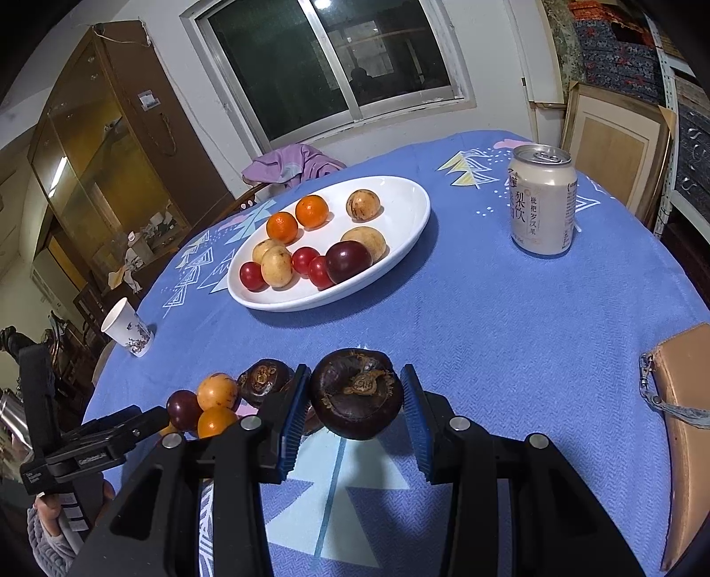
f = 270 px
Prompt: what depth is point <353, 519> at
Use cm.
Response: 12.5 centimetres

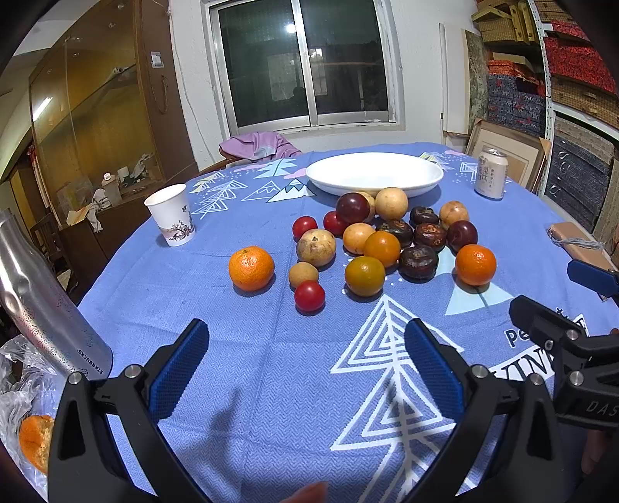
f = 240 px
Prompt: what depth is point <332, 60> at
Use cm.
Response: 114.1 centimetres

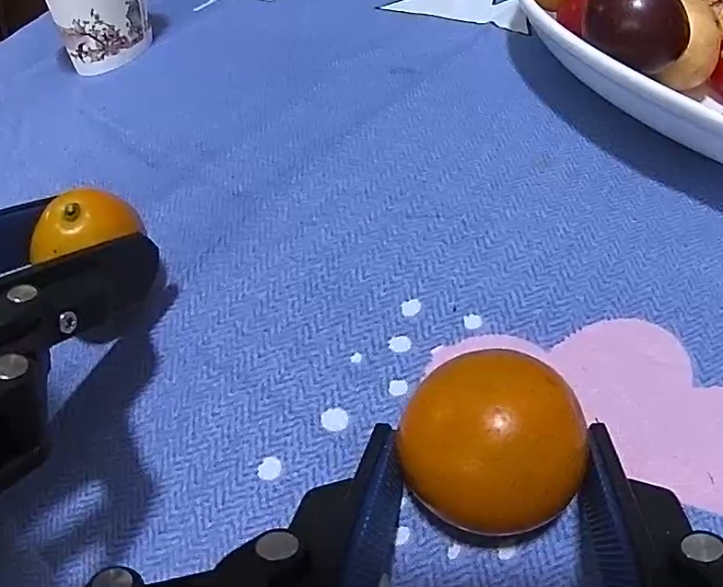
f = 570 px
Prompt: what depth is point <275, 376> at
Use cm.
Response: 14.9 centimetres

